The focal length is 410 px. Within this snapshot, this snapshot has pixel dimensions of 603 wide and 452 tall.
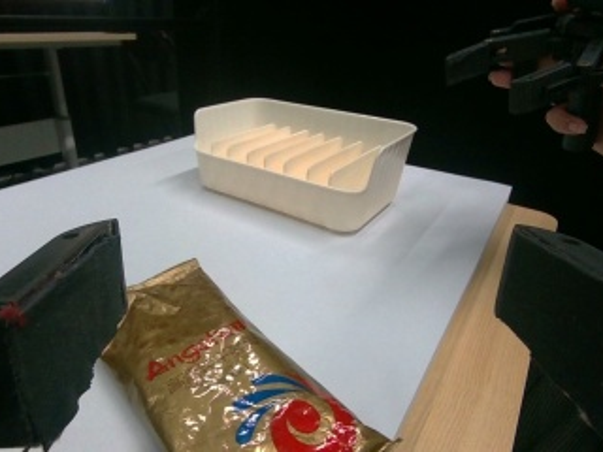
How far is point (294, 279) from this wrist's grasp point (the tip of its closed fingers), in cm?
23.2

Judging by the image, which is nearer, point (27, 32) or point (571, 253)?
point (571, 253)

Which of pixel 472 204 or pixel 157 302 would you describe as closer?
pixel 157 302

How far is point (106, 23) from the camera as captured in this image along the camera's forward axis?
49.65 inches

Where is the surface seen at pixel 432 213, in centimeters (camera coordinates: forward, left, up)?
(47.8, -14.8, 1.4)

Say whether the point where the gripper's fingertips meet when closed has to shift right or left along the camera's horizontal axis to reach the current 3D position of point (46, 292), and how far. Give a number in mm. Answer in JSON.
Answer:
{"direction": "left", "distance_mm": 41}

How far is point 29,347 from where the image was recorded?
0.056m

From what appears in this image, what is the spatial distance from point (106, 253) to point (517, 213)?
55.5 cm

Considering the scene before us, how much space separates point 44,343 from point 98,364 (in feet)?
0.709

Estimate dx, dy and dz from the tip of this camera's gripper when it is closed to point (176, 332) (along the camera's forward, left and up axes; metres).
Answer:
(0.125, 0.077, -0.056)

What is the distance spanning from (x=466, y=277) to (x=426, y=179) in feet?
0.790

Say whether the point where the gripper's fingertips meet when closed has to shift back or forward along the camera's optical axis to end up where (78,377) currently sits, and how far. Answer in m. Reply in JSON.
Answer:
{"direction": "back", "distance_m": 0.046}

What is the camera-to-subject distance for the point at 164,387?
0.205 meters

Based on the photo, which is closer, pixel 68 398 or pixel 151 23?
pixel 68 398

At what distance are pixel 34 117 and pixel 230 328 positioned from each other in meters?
2.050

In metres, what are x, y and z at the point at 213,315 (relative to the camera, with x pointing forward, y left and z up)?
(0.254, 0.055, -0.056)

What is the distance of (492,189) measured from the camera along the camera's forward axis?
0.565 meters

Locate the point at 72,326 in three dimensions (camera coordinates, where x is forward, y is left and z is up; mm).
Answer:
(67, 39, -17)

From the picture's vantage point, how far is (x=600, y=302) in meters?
0.069

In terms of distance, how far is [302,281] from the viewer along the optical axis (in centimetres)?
34.2

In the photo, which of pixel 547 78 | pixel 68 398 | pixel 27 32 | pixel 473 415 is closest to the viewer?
pixel 68 398

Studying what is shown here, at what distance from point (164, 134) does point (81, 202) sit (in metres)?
2.533

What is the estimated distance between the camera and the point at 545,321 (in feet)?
0.264

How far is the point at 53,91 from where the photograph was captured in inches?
65.46

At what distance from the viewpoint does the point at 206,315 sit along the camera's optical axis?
254 millimetres

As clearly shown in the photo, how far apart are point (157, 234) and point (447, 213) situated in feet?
1.054

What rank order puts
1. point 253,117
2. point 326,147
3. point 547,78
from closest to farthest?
point 547,78, point 326,147, point 253,117
